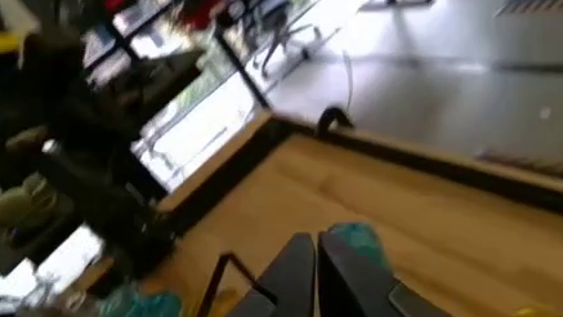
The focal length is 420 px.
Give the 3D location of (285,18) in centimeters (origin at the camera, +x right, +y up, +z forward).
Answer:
(2.9, 110.9, 338.3)

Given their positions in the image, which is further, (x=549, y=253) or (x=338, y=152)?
(x=338, y=152)

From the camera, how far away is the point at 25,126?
1.365 feet

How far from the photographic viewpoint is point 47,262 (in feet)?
3.33

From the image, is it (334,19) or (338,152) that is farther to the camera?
(334,19)

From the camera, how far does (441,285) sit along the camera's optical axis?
0.44 m

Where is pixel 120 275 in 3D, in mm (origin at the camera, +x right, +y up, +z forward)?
(-293, -212, 745)

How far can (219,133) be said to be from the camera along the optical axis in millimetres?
2953

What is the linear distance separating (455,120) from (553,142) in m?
0.47

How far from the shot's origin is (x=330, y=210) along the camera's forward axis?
62.2 cm

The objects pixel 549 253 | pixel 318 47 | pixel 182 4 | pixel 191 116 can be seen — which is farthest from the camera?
pixel 318 47

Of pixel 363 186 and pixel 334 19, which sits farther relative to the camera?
pixel 334 19

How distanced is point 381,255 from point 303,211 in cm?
22.5

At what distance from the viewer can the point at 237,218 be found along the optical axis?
729 millimetres

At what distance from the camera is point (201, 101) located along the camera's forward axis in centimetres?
323.8

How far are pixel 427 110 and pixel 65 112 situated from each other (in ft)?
6.65

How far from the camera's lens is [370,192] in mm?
606

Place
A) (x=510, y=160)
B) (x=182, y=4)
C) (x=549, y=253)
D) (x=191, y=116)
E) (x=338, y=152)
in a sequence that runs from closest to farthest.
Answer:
(x=549, y=253)
(x=338, y=152)
(x=510, y=160)
(x=182, y=4)
(x=191, y=116)

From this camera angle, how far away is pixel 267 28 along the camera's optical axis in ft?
10.96

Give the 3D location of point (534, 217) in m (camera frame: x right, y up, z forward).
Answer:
(0.269, -0.063, 0.446)

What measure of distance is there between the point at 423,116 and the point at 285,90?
4.359ft

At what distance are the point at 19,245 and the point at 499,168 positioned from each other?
103.5 cm

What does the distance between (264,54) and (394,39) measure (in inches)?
40.17
